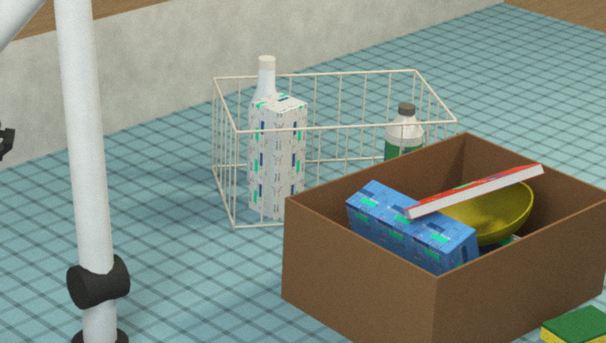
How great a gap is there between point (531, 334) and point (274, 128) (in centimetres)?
54.0

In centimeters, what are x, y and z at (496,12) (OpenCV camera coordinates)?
(48.7, -40.0, 326.3)

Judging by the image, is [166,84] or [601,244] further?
[166,84]

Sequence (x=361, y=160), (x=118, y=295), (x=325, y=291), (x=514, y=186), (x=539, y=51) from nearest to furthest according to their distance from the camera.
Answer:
1. (x=118, y=295)
2. (x=325, y=291)
3. (x=514, y=186)
4. (x=361, y=160)
5. (x=539, y=51)

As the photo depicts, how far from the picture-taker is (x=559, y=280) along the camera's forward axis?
191.0 centimetres

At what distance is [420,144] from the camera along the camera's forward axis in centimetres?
227.0

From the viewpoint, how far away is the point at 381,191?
1.94 metres

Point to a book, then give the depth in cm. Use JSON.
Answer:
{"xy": [473, 190], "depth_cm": 185.7}

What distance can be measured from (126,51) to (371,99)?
542 mm

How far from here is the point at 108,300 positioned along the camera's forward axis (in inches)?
68.15

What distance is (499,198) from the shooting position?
80.08 inches

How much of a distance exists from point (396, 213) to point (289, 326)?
0.743 feet

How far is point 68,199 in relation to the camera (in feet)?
7.31

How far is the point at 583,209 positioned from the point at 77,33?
841 mm

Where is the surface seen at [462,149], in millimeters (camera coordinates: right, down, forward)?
(264, -36, 2140)

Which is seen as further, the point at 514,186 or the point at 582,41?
the point at 582,41

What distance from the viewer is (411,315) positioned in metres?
1.75

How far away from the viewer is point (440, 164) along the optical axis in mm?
2112
